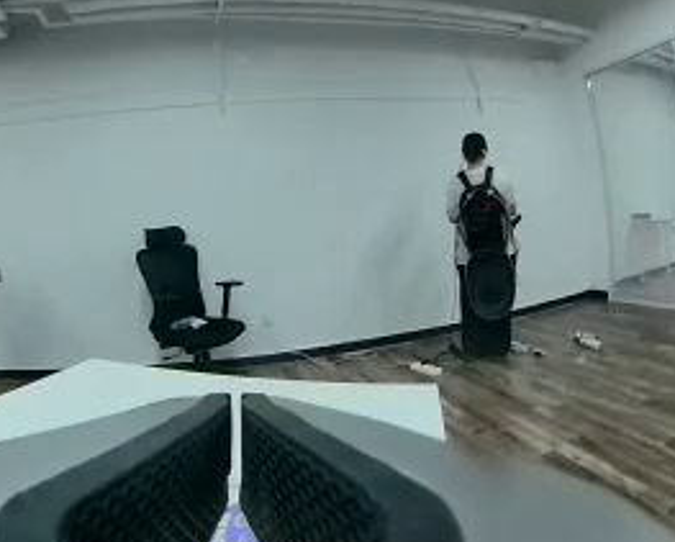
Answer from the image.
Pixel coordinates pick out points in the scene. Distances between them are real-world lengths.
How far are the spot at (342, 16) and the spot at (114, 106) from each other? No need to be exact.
~1.9 m.
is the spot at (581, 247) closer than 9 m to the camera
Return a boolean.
True
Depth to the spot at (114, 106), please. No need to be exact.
~2.4 m.
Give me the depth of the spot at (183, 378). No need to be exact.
~0.9 m.
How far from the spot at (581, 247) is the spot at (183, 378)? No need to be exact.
~4.4 m.
